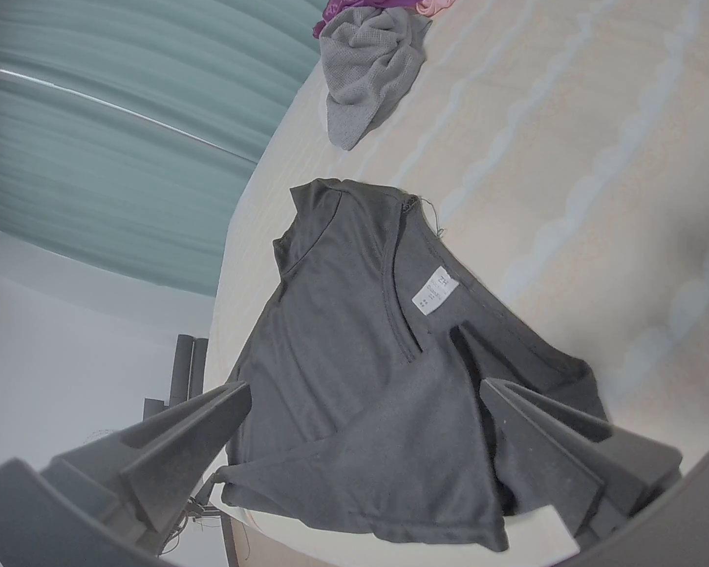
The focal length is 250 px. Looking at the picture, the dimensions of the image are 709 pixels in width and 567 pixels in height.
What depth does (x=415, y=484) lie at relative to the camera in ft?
0.46

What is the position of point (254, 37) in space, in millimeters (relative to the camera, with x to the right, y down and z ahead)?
(-542, -1278, 920)

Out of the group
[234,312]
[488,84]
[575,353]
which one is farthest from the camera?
[234,312]

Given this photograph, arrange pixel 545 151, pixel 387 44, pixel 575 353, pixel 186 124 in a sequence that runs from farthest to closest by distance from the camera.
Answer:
pixel 186 124, pixel 387 44, pixel 545 151, pixel 575 353

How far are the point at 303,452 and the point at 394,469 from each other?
133 millimetres

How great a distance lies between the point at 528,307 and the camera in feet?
0.40

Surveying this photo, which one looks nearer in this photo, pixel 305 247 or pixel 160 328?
pixel 305 247

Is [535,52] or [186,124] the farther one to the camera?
[186,124]

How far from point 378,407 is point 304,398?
0.12 m

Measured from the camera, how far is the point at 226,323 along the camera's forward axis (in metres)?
0.74

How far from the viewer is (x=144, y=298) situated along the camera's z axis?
205.7cm

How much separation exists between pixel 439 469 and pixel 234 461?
0.47 meters

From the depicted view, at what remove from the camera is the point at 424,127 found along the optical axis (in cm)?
21.9

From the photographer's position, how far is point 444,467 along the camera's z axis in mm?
131

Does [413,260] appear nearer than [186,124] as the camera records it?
Yes

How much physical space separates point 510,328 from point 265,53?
1.64 m

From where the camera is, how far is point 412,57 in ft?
0.77

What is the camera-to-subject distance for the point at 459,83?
7.50 inches

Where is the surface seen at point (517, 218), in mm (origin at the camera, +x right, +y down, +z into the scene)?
(101, -39, 137)

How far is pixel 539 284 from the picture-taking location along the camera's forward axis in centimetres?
12.0

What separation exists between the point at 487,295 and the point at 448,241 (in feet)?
0.17

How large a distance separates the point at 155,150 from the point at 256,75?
816 millimetres

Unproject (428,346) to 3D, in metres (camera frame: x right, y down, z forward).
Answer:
(0.050, 0.043, 0.167)
